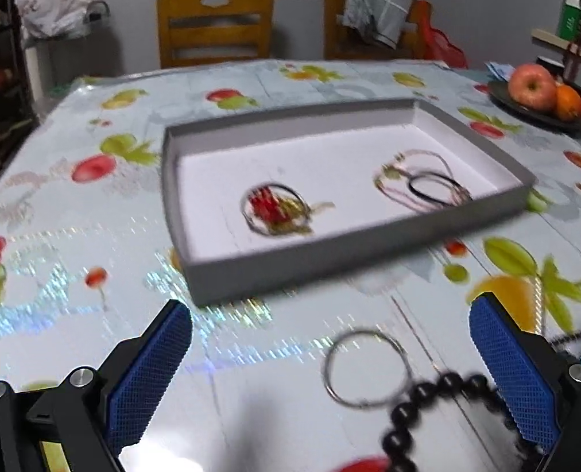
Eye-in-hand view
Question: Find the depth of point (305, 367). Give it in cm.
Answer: 17.7

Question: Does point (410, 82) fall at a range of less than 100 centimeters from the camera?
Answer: yep

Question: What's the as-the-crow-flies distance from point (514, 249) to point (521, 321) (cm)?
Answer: 7.6

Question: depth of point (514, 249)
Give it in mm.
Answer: 242

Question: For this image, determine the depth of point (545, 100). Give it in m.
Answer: 0.420

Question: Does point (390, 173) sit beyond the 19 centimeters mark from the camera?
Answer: yep

